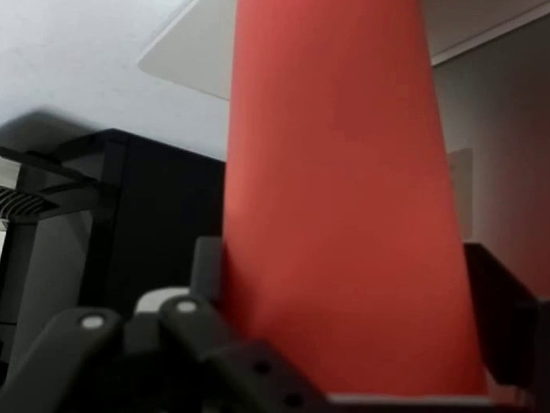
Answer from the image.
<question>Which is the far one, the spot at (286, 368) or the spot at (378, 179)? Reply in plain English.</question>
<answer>The spot at (378, 179) is deeper.</answer>
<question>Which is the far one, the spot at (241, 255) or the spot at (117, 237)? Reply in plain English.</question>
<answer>The spot at (117, 237) is deeper.</answer>
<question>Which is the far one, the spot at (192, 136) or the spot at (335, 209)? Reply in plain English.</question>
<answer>The spot at (192, 136) is deeper.</answer>
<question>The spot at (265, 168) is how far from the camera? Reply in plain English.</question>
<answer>15 cm.</answer>
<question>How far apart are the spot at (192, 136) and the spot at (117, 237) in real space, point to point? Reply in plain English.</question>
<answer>~9 cm</answer>
